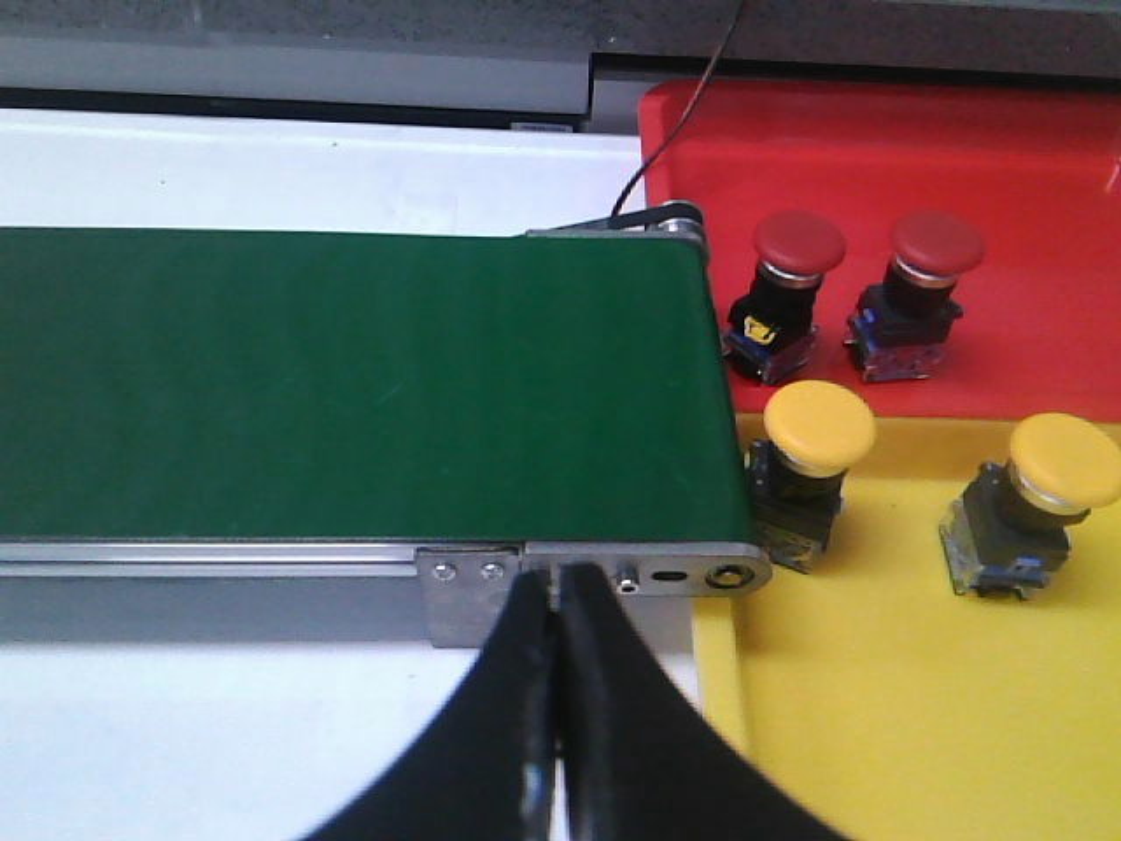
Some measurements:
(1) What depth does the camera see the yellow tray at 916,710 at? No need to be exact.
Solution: 31 cm
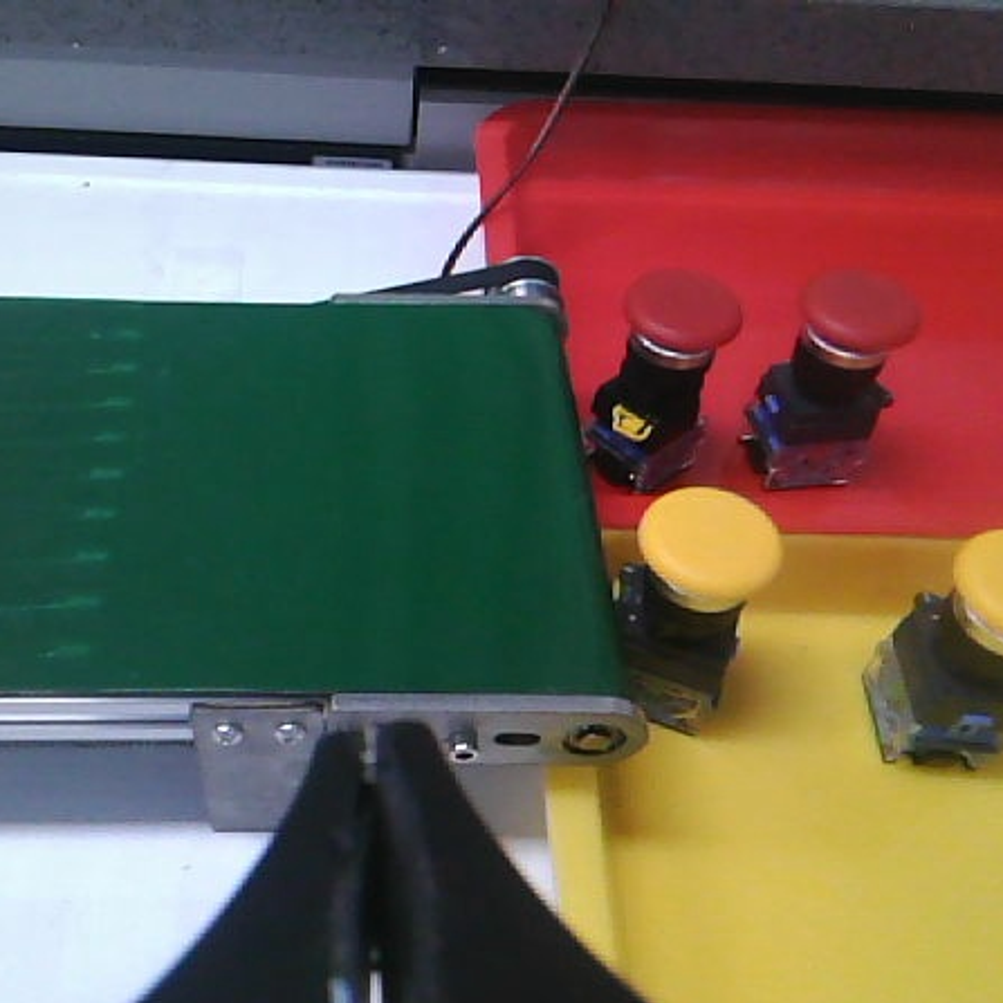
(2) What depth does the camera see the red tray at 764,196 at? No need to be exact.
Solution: 53 cm
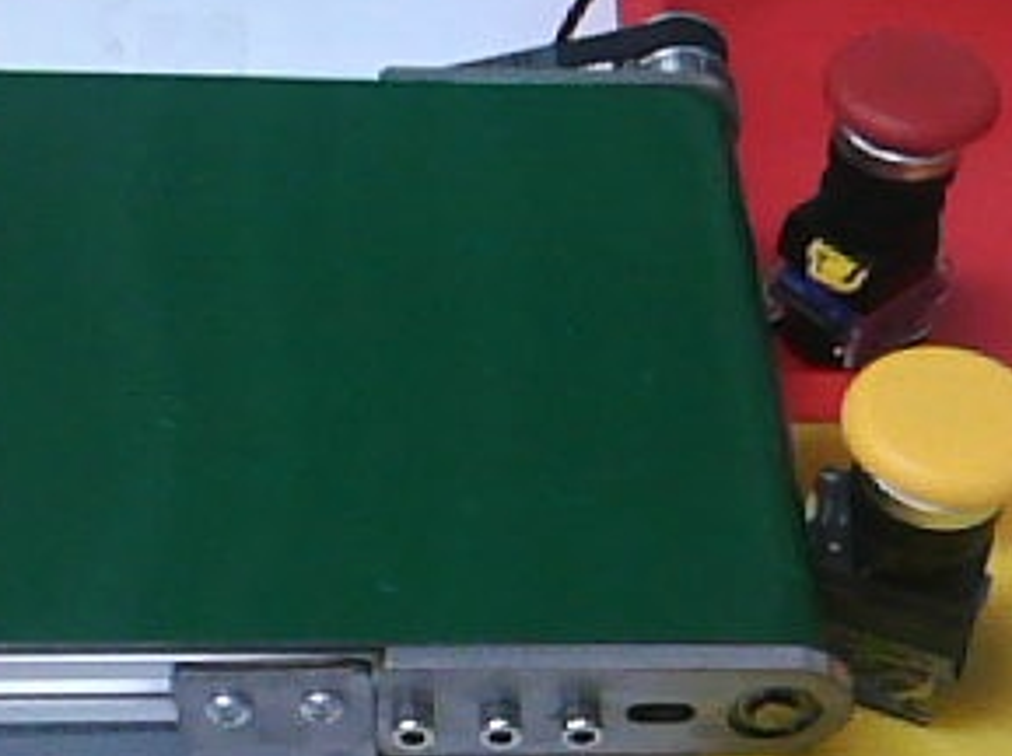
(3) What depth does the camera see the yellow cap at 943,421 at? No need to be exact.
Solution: 31 cm
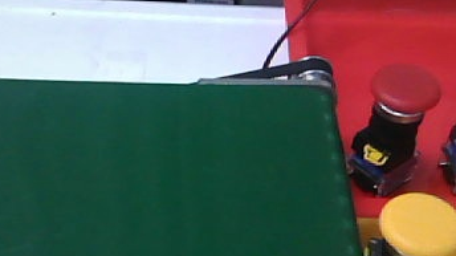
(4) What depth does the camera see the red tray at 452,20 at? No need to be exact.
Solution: 53 cm
